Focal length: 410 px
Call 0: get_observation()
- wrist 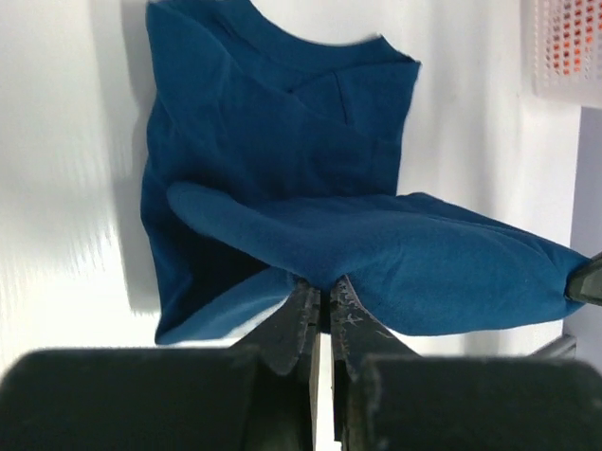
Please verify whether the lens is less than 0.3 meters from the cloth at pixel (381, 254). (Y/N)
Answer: Y
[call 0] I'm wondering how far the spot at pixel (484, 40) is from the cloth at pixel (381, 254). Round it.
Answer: Looks like 0.42 meters.
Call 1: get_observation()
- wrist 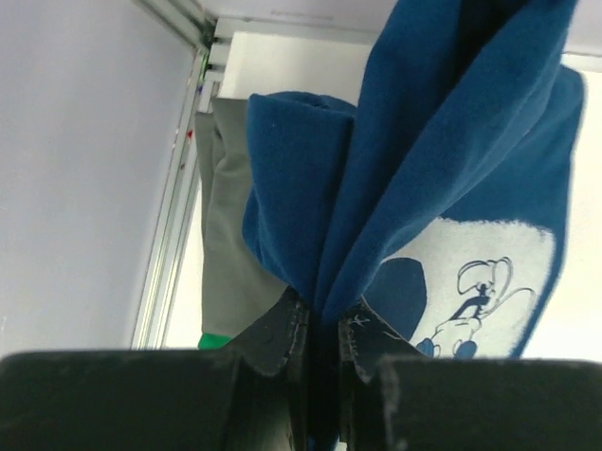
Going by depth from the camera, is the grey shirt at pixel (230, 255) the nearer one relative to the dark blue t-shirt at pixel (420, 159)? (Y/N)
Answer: N
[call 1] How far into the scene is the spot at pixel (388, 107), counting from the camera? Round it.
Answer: Roughly 0.11 meters from the viewpoint.
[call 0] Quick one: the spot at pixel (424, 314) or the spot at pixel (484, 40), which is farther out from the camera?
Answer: The spot at pixel (484, 40) is the more distant one.
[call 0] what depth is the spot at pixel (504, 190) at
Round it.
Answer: Roughly 0.51 meters from the viewpoint.
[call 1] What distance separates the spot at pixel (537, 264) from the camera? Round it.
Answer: Roughly 0.20 meters from the viewpoint.
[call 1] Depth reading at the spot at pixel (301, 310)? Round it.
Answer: Approximately 0.10 meters.
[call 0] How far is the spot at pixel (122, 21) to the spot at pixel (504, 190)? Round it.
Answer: That's roughly 0.46 meters.
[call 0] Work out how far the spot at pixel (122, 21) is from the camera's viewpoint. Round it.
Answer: The spot at pixel (122, 21) sits about 0.26 meters away.
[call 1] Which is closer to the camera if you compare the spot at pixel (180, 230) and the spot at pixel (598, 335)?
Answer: The spot at pixel (598, 335), I think.
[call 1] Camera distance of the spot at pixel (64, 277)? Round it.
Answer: The camera is 0.37 meters from the spot at pixel (64, 277).
